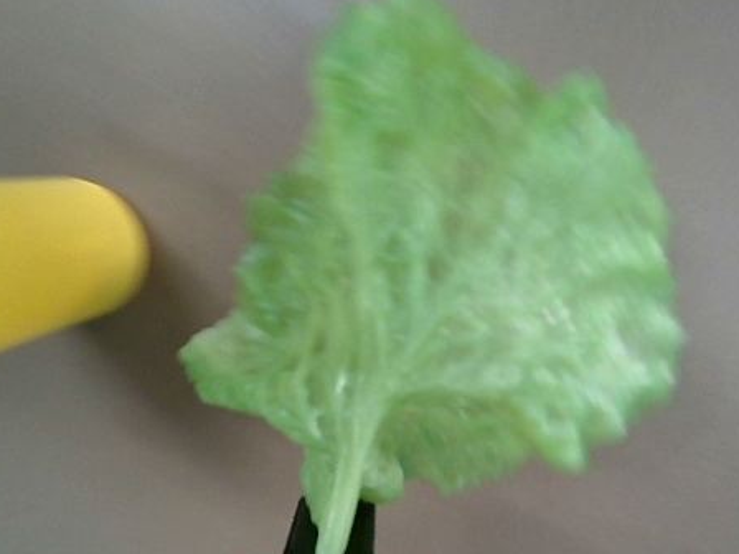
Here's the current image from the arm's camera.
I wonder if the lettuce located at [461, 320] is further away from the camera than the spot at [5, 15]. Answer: no
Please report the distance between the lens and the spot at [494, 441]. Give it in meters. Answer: 0.149 meters
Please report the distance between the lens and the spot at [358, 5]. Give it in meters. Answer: 0.193 meters
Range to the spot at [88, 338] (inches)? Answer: 9.2 inches
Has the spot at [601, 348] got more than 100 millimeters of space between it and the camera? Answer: yes
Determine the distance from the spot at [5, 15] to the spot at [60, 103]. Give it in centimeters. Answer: 3.3 centimeters
